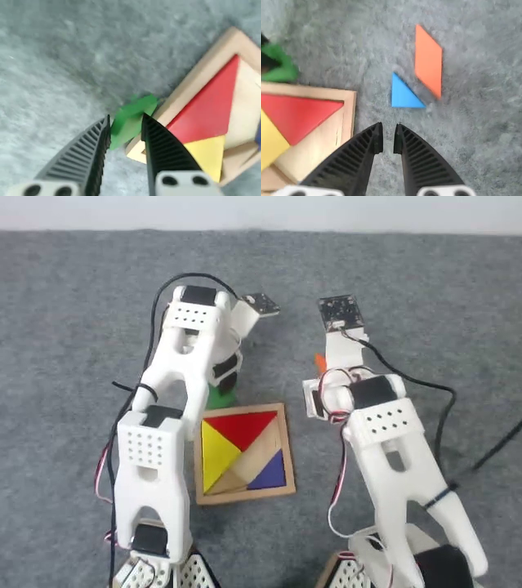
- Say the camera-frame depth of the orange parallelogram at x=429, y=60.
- 18.6 cm
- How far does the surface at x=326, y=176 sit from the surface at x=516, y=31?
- 21.0 cm
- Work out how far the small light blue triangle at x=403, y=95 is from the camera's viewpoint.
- 18.8 cm
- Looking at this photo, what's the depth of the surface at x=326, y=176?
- 8.3 cm
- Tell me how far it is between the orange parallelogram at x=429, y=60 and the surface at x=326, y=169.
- 13.6 cm
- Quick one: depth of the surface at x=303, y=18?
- 20.3 cm
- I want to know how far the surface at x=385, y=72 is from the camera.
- 19.8 cm
